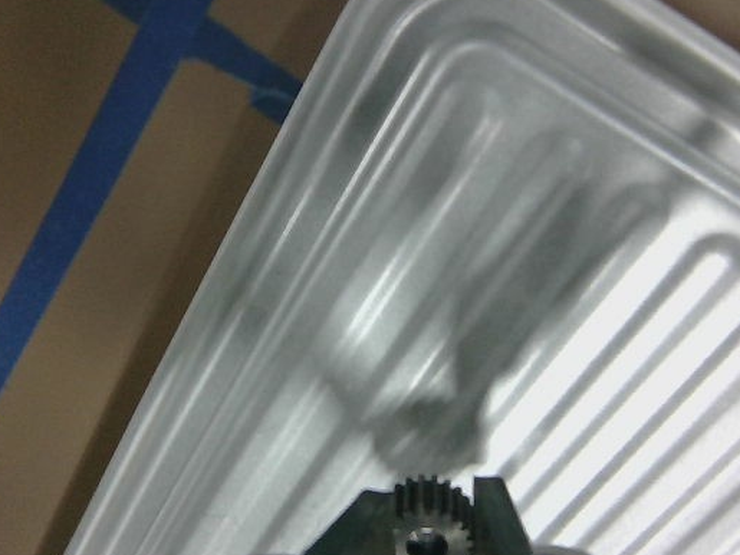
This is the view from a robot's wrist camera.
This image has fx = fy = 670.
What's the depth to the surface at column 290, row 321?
154 millimeters.
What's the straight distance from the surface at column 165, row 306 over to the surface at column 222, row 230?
24 millimeters.
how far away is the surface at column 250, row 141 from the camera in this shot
140 millimeters.
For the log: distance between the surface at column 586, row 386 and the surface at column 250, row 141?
94 millimeters.
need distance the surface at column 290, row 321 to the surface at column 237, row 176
35 millimeters.
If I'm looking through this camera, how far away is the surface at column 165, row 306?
157 millimeters.
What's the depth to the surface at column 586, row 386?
155 millimeters.
